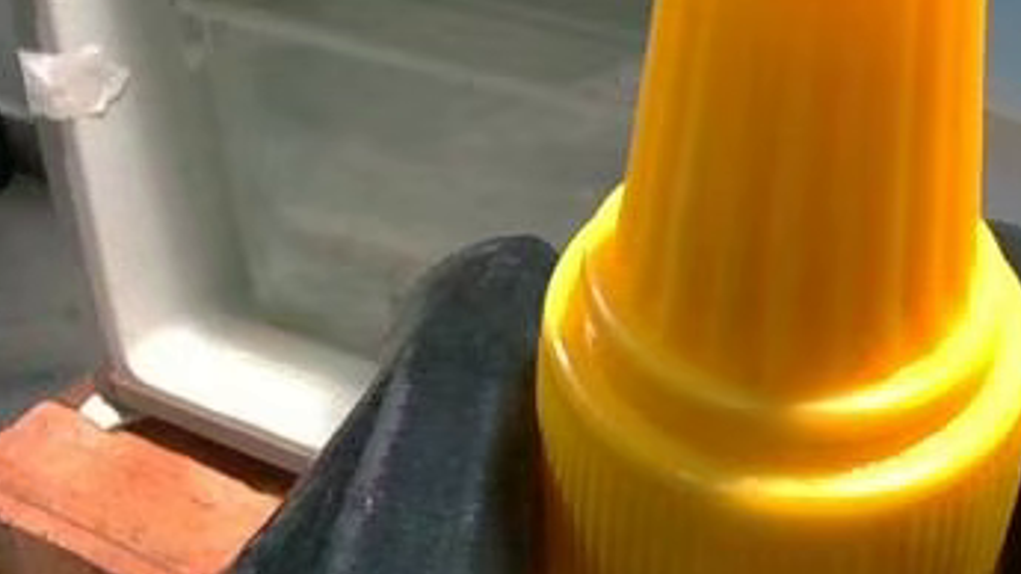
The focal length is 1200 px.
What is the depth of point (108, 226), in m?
0.699
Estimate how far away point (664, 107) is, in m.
0.061
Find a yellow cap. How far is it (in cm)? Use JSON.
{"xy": [791, 350], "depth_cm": 6.0}
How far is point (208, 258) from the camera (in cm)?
77.3
